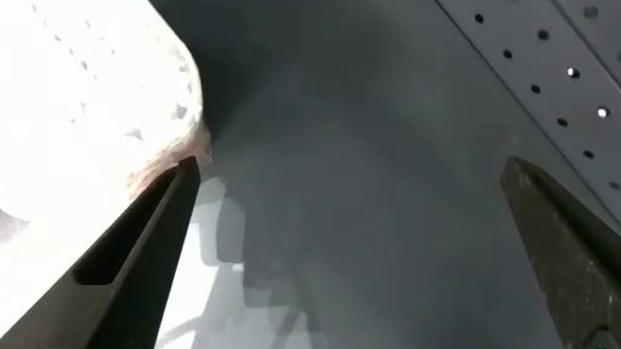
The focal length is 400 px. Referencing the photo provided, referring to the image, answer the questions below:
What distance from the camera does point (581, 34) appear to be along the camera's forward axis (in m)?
0.172

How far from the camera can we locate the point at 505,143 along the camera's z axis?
0.761ft

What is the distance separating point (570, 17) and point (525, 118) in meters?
0.067

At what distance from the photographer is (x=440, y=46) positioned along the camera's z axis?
224 millimetres

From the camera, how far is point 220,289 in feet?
0.623

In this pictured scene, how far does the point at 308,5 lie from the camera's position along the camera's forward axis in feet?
0.703

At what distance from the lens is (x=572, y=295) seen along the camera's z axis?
0.291 ft

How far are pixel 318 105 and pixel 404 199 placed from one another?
0.231 ft

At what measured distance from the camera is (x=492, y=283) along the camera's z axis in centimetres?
23.0

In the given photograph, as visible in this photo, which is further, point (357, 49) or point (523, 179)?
point (357, 49)

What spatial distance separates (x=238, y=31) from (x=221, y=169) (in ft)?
0.232

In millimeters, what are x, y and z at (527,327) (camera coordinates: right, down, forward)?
(132, 93, 233)

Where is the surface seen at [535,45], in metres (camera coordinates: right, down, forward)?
(0.110, -0.063, 0.191)

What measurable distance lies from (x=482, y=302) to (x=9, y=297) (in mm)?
238

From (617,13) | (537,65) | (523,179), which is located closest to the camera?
(523,179)

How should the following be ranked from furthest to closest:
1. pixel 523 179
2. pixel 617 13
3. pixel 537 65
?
pixel 537 65
pixel 617 13
pixel 523 179

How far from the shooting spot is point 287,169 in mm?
204

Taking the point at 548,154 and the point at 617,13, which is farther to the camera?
the point at 548,154

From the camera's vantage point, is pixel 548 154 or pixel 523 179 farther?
pixel 548 154

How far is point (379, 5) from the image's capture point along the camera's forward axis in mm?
223

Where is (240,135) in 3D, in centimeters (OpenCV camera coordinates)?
(-3.5, -2.0, 19.9)

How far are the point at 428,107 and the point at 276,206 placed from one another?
0.105m

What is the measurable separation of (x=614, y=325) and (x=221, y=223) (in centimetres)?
15.7
